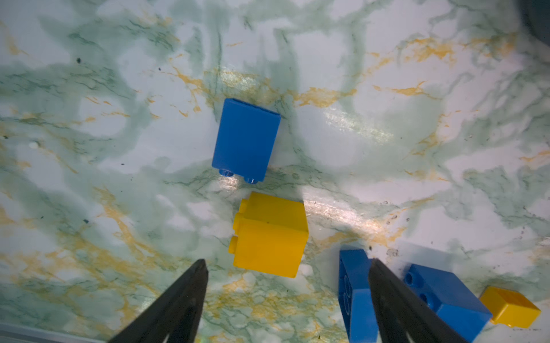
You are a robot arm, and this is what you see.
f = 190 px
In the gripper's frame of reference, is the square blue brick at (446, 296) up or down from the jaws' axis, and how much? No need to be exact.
down 5 centimetres
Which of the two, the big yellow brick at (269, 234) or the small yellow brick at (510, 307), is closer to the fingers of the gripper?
the big yellow brick
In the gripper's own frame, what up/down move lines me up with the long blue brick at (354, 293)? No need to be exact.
down 4 centimetres
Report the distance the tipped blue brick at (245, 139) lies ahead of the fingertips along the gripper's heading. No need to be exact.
4 centimetres
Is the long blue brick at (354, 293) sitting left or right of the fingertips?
right
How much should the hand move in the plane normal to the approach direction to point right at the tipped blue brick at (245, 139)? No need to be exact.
left 2 centimetres, up 5 centimetres
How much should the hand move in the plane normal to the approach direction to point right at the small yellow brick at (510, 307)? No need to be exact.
right 18 centimetres, down 8 centimetres
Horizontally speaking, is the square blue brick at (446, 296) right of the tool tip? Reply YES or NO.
YES
